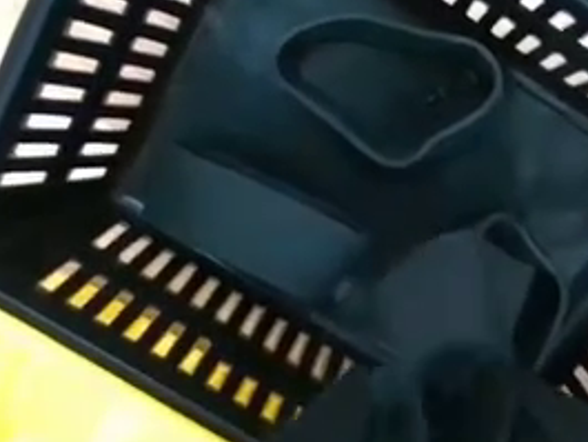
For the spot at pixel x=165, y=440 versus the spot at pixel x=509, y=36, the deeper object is the spot at pixel x=165, y=440.
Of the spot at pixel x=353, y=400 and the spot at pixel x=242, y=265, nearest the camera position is the spot at pixel x=353, y=400.
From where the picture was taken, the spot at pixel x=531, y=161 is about 18 centimetres away.
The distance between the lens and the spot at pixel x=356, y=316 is 18 centimetres.
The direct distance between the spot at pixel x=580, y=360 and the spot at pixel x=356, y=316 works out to 6 centimetres.
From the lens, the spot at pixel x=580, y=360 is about 18 centimetres away.
